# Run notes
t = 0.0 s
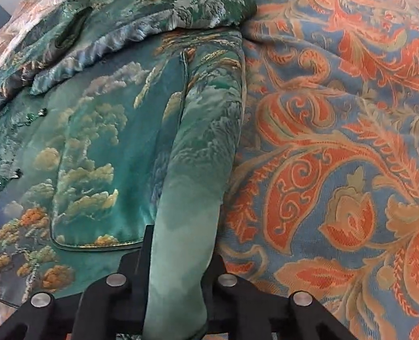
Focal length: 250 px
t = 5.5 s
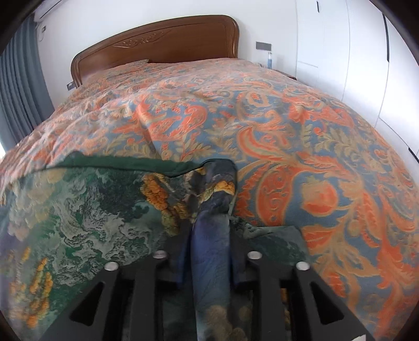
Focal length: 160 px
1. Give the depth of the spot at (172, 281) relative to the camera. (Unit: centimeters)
6.6 centimeters
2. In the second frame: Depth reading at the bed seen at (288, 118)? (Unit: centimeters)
22.1 centimeters
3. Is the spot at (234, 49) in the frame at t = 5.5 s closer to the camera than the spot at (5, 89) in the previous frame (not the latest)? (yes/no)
no
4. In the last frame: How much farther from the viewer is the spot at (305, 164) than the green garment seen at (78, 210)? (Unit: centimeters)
3.5 centimeters
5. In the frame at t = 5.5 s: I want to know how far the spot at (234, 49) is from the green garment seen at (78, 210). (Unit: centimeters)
163.5 centimeters
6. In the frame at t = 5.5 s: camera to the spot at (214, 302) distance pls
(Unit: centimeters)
6.7 centimeters
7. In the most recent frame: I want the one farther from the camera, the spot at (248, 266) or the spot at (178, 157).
the spot at (178, 157)
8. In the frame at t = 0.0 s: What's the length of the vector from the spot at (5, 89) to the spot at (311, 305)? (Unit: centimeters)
46.9 centimeters
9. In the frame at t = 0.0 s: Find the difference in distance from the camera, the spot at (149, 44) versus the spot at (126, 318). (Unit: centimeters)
16.4 centimeters
